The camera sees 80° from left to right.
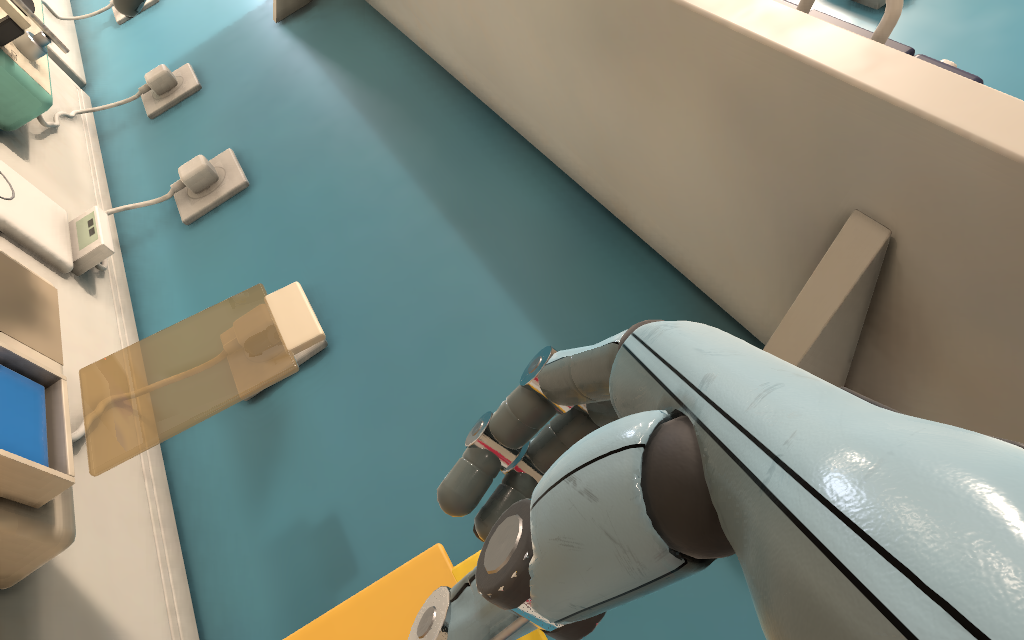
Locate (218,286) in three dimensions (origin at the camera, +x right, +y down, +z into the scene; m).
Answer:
(-0.293, -0.033, 0.609)

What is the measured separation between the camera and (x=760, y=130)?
0.892 feet

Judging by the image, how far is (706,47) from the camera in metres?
0.270

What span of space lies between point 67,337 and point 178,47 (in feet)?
2.210

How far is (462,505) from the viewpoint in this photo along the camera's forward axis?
211 mm

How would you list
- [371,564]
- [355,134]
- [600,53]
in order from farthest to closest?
[355,134]
[371,564]
[600,53]

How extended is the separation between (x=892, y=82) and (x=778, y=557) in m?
0.200

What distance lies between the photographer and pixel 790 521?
0.232ft

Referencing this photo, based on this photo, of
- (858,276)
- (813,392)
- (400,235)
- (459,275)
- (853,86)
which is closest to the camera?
(813,392)

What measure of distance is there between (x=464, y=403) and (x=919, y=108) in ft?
1.082

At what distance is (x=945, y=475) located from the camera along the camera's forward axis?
63mm

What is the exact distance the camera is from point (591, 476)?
0.363 feet

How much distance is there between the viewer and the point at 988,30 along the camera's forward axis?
498 millimetres

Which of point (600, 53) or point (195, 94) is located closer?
point (600, 53)

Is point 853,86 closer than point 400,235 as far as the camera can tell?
Yes

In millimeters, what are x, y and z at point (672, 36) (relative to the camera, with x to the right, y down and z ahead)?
(75, -133, 286)

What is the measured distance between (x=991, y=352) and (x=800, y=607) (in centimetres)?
22.7

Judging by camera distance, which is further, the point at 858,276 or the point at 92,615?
the point at 92,615

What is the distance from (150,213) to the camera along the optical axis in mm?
721

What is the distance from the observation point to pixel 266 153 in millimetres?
718

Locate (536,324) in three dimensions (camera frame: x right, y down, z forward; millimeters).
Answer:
(19, 3, 470)

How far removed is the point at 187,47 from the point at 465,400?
0.844m

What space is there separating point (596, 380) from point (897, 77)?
5.93 inches
